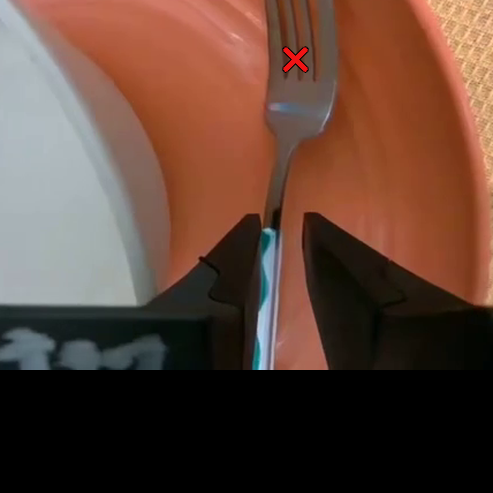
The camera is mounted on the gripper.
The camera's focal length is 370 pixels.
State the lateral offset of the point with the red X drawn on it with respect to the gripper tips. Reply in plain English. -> Seen from the wrist camera, the point with the red X drawn on it is offset from the fingertips by 0.4 centimeters to the right.
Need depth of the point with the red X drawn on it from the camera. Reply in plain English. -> The distance from the camera to the point with the red X drawn on it comes out to 10.7 centimeters.
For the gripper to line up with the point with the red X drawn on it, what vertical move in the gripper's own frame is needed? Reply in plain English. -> Seen from the wrist camera, the point with the red X drawn on it sits off the gripper axis vertically, at 4.6 centimeters up.
